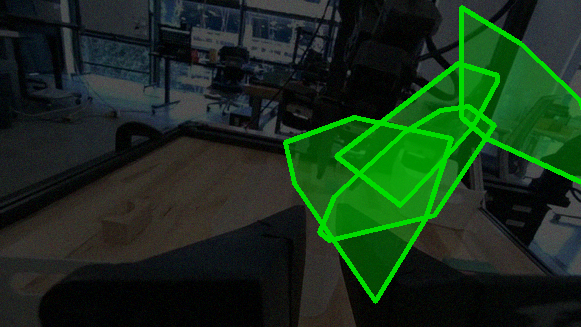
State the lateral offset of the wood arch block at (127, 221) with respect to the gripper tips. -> 0.210 m left.
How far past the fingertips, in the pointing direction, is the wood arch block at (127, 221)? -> 0.210 m.
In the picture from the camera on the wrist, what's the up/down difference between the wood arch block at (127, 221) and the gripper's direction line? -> 0.126 m down.
